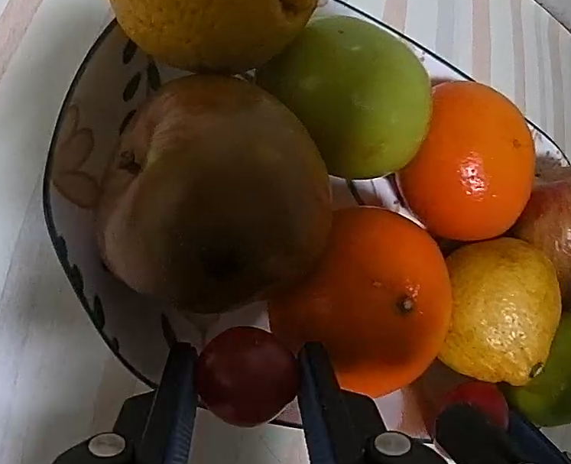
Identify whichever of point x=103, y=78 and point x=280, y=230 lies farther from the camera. point x=103, y=78
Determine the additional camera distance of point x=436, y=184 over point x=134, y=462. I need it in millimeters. 92
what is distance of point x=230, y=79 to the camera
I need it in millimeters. 114
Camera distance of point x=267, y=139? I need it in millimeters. 106
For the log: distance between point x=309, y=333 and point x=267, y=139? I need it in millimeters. 58
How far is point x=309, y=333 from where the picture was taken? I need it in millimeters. 132
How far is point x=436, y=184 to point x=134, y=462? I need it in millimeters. 135
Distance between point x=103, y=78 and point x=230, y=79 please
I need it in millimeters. 50
